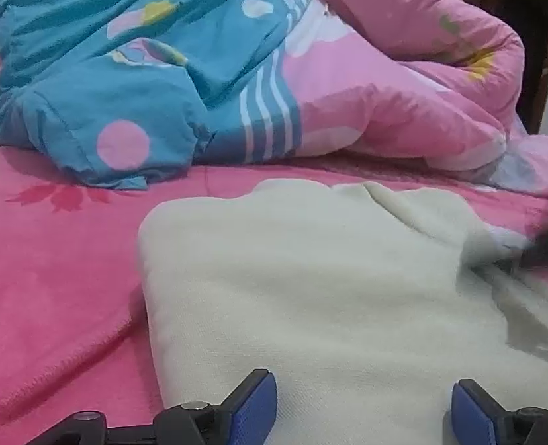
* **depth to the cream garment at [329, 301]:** 19.4 centimeters
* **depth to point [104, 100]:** 55.1 centimeters
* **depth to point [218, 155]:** 63.7 centimeters
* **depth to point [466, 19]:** 92.6 centimeters
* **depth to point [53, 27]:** 70.4 centimeters
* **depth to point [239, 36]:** 76.0 centimeters
